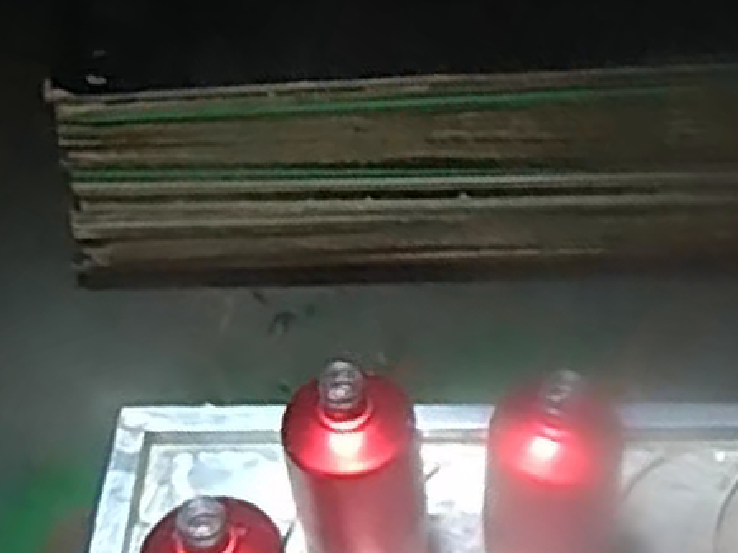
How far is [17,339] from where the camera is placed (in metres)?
1.959

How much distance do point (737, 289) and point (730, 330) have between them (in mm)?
66

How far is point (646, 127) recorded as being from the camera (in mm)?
1762

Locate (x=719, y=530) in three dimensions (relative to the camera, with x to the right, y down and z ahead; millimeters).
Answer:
(245, 177, 865)

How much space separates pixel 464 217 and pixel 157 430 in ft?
3.142

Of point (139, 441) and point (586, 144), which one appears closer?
point (139, 441)

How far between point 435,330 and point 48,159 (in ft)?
2.047

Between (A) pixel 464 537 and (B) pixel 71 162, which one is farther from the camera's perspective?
(B) pixel 71 162

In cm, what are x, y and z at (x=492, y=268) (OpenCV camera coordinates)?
(18.8, -1.2, 192.2)

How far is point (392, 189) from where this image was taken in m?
1.836

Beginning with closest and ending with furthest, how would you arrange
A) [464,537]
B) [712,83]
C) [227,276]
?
[464,537]
[712,83]
[227,276]

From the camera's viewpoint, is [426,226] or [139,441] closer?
[139,441]

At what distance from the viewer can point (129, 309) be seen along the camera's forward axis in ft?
6.575

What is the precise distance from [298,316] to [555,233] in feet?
1.486

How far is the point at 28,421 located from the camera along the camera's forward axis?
1.962 meters

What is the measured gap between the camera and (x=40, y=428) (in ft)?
6.459

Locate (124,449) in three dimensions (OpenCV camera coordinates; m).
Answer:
(-0.180, 0.129, 0.950)

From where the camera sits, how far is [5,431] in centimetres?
195.6

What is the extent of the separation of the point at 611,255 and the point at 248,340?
23.16 inches

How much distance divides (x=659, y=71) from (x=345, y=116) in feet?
1.408

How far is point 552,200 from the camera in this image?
6.011ft

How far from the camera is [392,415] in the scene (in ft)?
2.443

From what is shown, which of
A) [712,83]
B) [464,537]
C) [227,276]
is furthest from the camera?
[227,276]
